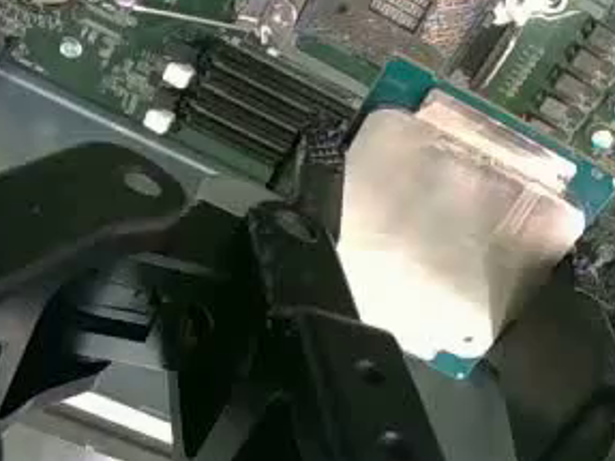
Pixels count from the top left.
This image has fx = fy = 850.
Operator: Estimate the distance from the camera to the point at (388,230). Give it in cm. Roughly is fine. Don't use digits.
Robot: fifteen centimetres
Operator: Estimate the distance from the camera to the point at (238,309). Give it in cm. Roughly is fine. Don't use digits.
Robot: ten centimetres
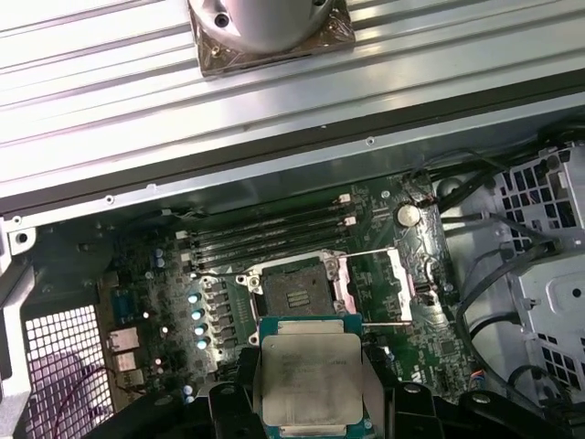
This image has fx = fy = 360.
Operator: Estimate the distance from the camera to the point at (569,325). Give it in cm. Roughly is fine. Don't use digits.
Robot: twenty-four centimetres
Operator: Estimate the distance from the camera to the point at (369,332). Give it in cm. Roughly is fine. Don't use digits.
Robot: thirty-two centimetres
